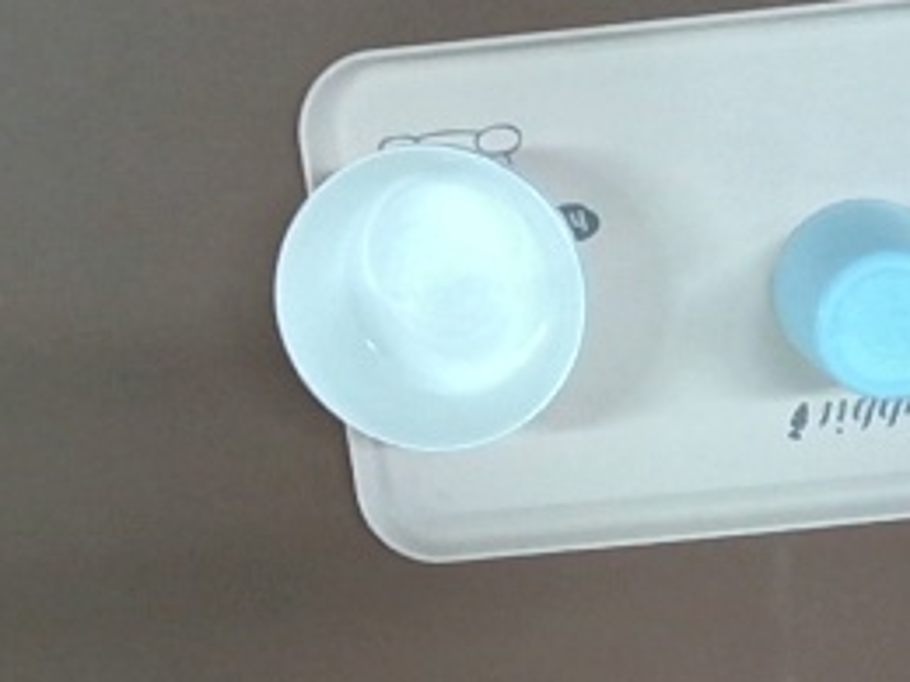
Prompt: what depth is the light blue cup @ (869, 306) at
[inches] Number only.
Response: 19.1

Prompt: 2 inches wide hole, the white bowl @ (428, 271) pass or not
Response: no

